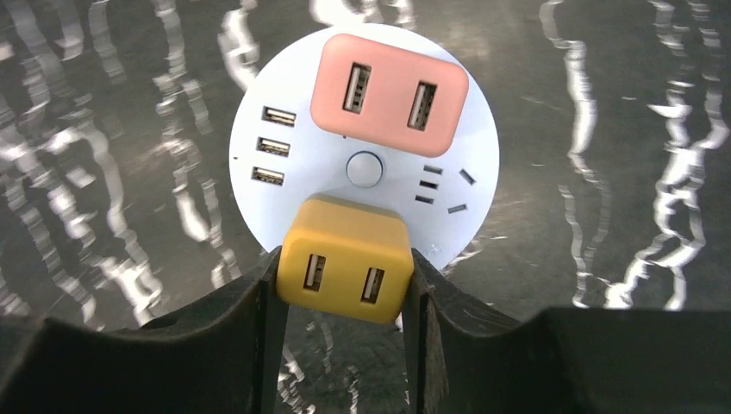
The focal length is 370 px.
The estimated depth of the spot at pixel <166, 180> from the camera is 0.194 metres.
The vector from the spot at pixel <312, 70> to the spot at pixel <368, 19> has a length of 0.047 metres.
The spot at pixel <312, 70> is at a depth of 0.137 metres.
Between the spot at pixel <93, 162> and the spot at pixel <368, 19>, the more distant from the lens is the spot at pixel <93, 162>.
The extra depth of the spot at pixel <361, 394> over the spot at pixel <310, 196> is 0.074 metres.
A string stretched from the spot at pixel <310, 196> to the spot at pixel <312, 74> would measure 0.046 metres.
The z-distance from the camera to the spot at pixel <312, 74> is 0.138 metres.
